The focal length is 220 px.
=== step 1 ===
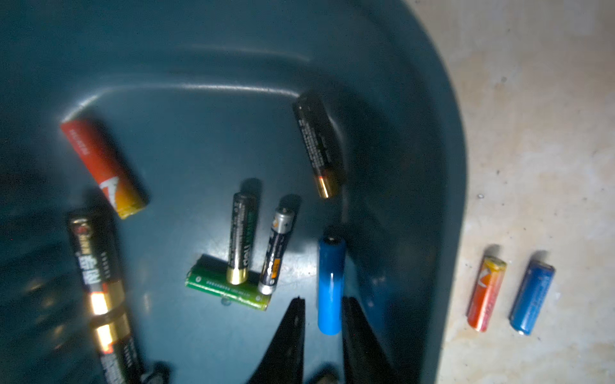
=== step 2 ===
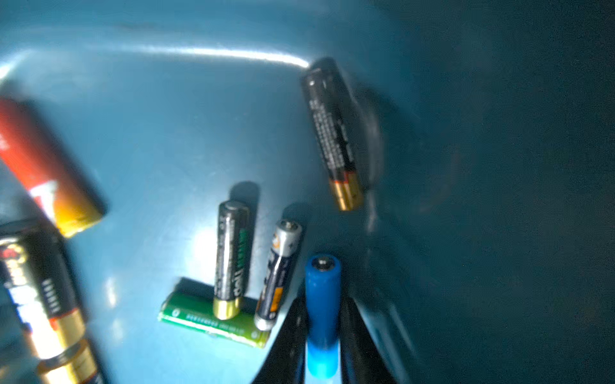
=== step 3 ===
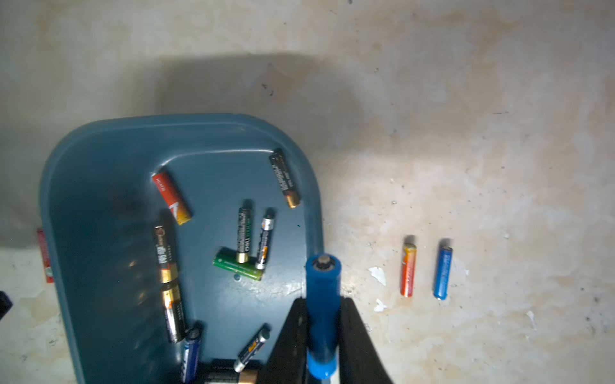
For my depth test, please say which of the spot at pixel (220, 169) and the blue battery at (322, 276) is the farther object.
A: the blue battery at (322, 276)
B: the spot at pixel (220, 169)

B

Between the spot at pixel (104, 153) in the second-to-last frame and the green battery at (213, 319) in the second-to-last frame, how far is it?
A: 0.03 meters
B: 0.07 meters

B

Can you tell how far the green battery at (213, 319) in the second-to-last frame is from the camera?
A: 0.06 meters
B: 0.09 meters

B

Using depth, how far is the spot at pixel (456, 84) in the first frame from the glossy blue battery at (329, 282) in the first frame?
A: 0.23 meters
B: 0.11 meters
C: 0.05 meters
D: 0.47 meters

B

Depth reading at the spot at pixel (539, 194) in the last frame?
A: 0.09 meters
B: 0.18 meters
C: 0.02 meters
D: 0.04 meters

B

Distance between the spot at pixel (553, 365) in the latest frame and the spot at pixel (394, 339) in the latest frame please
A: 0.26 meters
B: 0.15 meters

B

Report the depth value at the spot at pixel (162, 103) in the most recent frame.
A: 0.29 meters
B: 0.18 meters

B

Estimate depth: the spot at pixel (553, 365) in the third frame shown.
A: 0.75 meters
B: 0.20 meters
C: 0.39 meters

B

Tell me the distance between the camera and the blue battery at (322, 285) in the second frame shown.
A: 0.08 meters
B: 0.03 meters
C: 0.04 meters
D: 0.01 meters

A

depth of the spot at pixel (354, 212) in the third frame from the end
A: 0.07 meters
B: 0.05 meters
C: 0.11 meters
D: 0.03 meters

C

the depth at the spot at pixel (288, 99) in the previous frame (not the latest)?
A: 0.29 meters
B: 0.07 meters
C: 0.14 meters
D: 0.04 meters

B

